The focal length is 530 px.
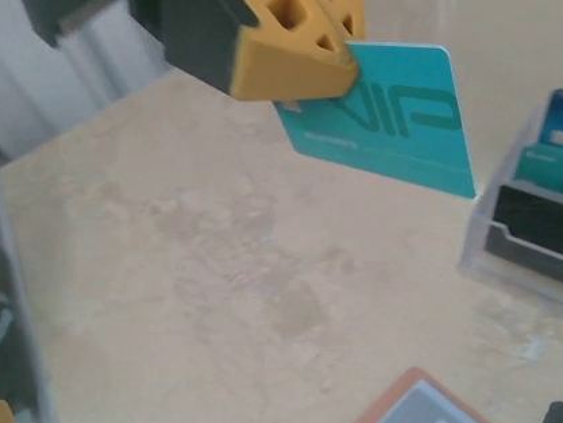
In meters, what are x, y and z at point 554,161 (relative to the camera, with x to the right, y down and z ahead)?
(0.181, -0.033, 0.355)

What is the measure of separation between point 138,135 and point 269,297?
297 millimetres

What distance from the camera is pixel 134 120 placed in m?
0.638

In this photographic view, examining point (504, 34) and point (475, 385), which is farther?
point (504, 34)

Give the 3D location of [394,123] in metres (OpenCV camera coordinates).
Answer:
(0.036, -0.028, 0.173)

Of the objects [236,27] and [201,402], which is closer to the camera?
[236,27]

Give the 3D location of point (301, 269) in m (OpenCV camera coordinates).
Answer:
(0.016, 0.047, 0.425)

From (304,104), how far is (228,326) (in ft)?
0.823

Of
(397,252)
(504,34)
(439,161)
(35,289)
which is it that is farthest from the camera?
(504,34)

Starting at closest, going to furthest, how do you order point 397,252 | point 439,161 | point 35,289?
point 439,161, point 397,252, point 35,289

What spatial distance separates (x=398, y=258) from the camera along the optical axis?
0.407 meters

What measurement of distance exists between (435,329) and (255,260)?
15.7 cm

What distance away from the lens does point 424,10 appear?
24.45 inches

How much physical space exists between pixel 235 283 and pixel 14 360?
19.8cm

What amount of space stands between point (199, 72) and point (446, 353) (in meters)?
0.258

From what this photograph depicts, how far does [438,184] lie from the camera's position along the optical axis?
0.586ft

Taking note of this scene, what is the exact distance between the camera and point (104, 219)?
534mm

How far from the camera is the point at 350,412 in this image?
1.114 feet

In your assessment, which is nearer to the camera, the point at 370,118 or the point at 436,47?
the point at 436,47

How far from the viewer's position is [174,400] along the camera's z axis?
1.244 ft

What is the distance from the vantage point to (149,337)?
0.423 m

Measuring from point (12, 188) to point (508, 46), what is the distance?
0.564m

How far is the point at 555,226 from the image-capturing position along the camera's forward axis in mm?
340
